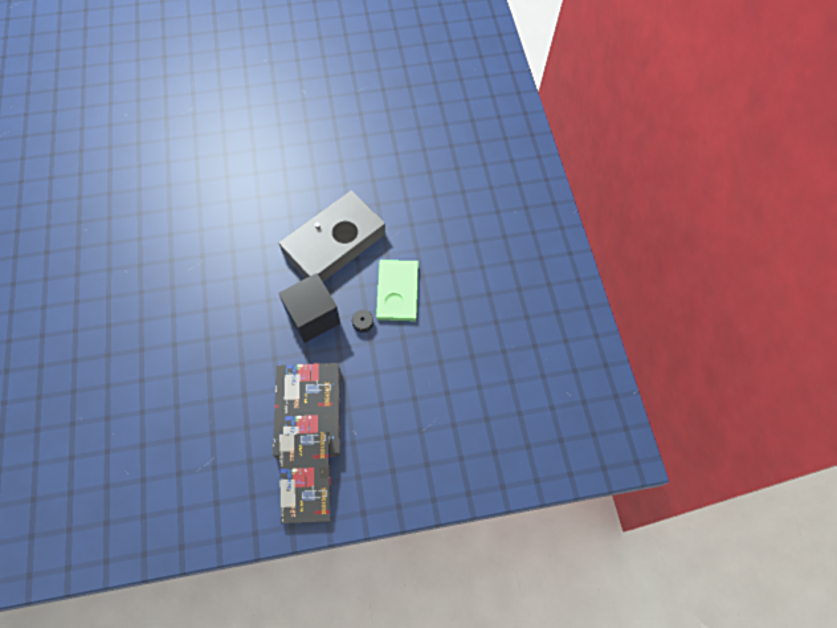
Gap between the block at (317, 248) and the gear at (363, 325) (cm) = 7
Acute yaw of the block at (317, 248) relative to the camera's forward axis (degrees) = 45
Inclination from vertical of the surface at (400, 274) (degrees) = 90
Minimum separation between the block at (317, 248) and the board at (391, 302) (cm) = 3
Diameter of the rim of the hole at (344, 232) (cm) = 3
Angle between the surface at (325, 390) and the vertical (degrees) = 90
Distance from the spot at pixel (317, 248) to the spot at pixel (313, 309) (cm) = 10
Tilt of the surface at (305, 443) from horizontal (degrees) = 17
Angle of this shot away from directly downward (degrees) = 24
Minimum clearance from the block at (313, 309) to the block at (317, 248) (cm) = 1
